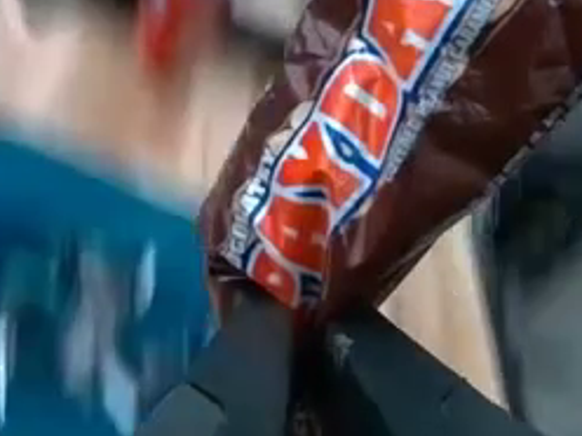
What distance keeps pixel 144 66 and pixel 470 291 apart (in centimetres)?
35.5

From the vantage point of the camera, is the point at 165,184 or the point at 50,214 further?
the point at 165,184

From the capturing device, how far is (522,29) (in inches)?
3.46

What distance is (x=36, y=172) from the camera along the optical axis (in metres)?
0.484

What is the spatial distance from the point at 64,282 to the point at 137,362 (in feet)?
0.245

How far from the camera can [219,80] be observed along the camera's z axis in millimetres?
736

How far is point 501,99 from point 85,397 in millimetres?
404

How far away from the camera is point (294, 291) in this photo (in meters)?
0.097

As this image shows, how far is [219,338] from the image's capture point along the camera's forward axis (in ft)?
0.279

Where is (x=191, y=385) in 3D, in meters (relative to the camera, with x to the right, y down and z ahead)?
(-0.010, 0.016, 0.074)

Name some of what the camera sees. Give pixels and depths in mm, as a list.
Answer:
- brown candy bar [430, 45]: 90 mm

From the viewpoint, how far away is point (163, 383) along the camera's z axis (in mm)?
470

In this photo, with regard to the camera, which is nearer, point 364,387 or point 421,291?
point 364,387

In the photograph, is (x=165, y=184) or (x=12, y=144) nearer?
(x=12, y=144)

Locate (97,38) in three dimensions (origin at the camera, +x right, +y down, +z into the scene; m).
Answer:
(-0.182, -0.168, 0.694)

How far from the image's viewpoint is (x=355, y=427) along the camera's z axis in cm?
7.6

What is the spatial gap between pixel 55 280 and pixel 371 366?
44.7 cm

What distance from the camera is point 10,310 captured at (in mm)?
463
